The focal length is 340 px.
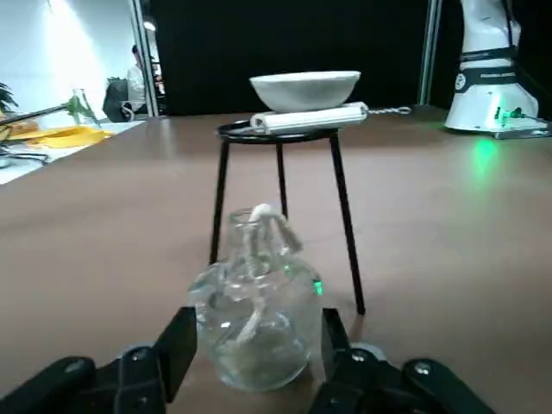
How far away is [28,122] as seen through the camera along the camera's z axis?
1.009 meters

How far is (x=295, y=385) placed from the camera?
183mm

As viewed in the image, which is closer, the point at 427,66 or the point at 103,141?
the point at 103,141

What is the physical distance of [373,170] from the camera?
0.561 m

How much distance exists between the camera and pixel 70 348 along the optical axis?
0.216 meters

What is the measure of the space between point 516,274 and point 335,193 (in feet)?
0.785

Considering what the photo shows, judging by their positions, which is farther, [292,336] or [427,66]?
[427,66]

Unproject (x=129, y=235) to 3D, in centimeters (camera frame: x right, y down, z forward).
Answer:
(-16.2, 2.7, 36.7)

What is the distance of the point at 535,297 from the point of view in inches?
9.54

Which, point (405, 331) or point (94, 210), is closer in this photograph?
point (405, 331)

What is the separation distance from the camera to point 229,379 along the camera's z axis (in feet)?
0.585

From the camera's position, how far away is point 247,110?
4.612 ft

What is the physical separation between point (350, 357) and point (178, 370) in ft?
0.207

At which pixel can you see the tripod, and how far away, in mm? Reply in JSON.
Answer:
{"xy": [285, 194], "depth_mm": 300}

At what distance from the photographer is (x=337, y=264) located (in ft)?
0.975

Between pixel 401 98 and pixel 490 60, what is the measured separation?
68.2 centimetres

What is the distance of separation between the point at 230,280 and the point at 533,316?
0.209 metres

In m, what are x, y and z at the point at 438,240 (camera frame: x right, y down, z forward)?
(0.159, 0.028, 0.329)
